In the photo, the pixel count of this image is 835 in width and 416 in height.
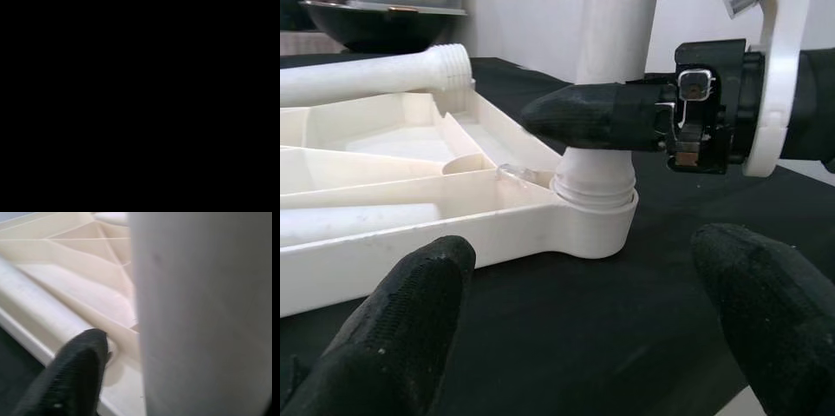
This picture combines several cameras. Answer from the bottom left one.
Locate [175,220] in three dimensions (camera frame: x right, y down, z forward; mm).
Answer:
(9, -22, 52)

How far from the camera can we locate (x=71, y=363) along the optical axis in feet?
0.23

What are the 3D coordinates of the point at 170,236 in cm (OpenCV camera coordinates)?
(0.8, -1.9, 5.5)

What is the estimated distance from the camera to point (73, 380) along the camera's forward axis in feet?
0.22

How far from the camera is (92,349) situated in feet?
0.26

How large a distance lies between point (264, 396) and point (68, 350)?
0.193 ft

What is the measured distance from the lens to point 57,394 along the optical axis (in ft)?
0.20

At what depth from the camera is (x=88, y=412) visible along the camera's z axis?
7.2 cm

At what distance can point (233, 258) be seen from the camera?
4.7 centimetres

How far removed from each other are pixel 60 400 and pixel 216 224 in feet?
0.19

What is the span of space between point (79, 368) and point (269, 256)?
0.06m

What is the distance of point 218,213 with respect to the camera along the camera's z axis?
0.155 feet

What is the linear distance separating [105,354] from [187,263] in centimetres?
5.0

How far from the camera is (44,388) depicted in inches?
2.51

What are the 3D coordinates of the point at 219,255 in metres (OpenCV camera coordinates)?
(0.018, -0.013, 0.049)

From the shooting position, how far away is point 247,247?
0.04 meters

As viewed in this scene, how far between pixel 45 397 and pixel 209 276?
0.05 m
